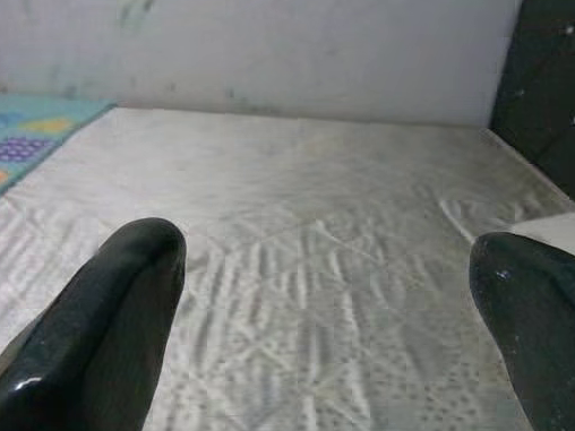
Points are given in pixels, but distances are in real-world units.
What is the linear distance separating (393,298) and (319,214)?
0.26m

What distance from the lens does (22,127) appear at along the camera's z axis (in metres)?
1.19

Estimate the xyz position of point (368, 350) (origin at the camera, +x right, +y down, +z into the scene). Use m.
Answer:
(0.107, 0.176, 0.597)

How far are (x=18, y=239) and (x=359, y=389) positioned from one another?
1.980 feet

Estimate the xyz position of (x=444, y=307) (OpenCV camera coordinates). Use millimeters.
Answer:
(237, 138, 682)

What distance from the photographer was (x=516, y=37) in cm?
125.6

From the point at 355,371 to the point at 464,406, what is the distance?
0.13m

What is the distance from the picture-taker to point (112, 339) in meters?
0.07

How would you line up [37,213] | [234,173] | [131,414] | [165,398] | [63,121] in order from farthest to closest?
[63,121]
[234,173]
[37,213]
[165,398]
[131,414]

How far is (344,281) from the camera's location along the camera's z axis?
72.2 cm

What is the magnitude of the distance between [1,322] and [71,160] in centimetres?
53.3

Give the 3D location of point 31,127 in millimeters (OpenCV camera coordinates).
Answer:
(-651, -225, 1192)

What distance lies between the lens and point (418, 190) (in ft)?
3.33

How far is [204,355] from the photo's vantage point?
575 millimetres

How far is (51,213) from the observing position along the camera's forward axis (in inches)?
33.55

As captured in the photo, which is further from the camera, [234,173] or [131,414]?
[234,173]

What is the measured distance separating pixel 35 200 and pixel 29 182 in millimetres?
85

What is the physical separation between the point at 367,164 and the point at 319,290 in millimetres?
511

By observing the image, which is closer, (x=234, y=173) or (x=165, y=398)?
(x=165, y=398)

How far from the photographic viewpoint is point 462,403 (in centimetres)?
53.2

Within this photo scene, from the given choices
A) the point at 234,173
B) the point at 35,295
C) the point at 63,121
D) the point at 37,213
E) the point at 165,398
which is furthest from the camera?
the point at 63,121

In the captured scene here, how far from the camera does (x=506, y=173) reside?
112.2 centimetres

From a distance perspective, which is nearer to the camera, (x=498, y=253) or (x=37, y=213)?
(x=498, y=253)
